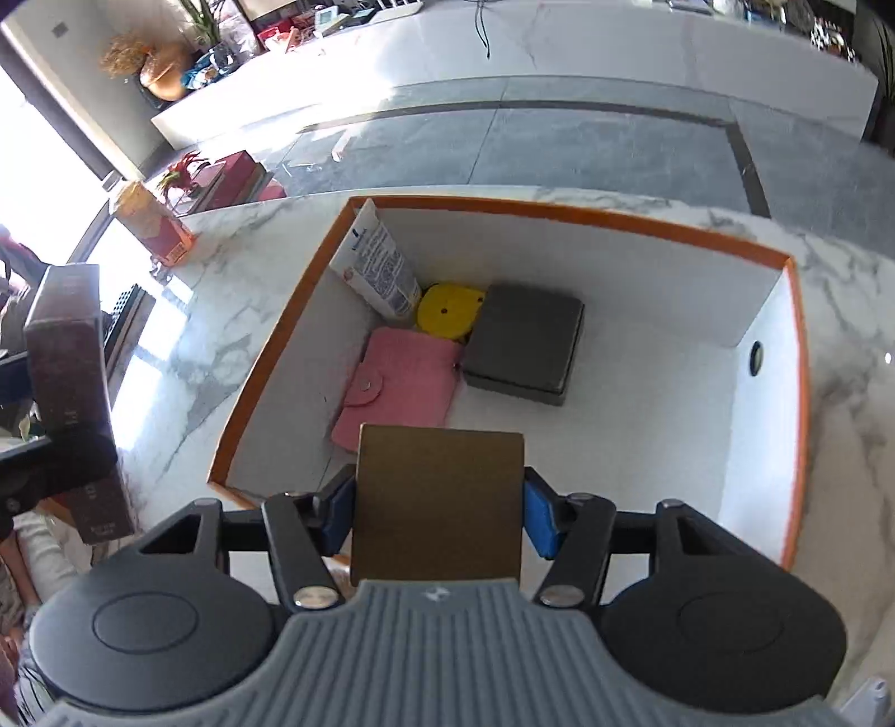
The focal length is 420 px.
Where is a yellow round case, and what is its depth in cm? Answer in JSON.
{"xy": [448, 311], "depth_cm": 33.0}
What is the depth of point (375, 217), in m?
0.28
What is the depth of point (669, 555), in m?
0.06
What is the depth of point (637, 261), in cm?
23.6
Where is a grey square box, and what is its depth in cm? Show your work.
Pixel: (526, 344)
Endpoints: (472, 328), (574, 352)
Size in the image = sqrt((574 - 472)**2 + (352 - 328)**2) = 105 px
Actual size ~ 7.5 cm
Distance from the camera = focal length * actual size / size in the image = 420 * 7.5 / 105 = 30.0 cm
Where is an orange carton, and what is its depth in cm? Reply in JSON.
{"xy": [154, 224], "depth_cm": 47.3}
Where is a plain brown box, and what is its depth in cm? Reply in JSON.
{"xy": [439, 504], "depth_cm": 11.6}
